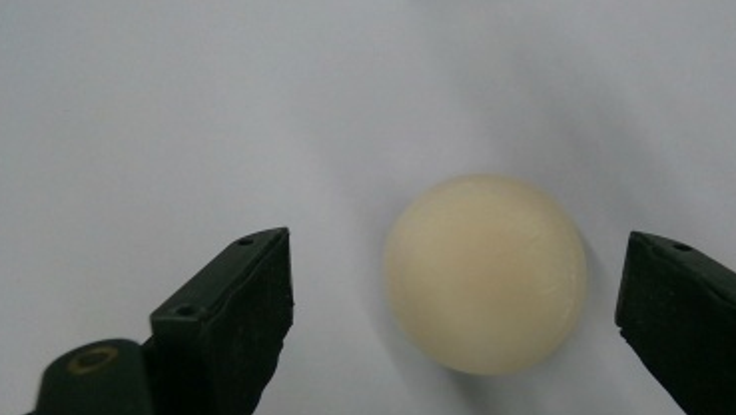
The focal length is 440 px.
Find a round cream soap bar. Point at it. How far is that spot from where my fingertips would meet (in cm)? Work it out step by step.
Where the fingertips would meet: at (446, 244), depth ≈ 11.2 cm
Round cream soap bar: at (499, 324), depth ≈ 14.6 cm
Forward = object depth - fingertip depth = 14.6 - 11.2 = 3.4 cm
Right of the fingertips ≈ 2.1 cm
Down from the fingertips ≈ 2.9 cm
Straight-line distance = √(forward² + right² + down²) = √(3.4² + 2.1² + 2.9²) = 4.9 cm
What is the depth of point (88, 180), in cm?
17.4
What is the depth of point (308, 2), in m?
0.18
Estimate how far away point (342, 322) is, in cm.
16.5
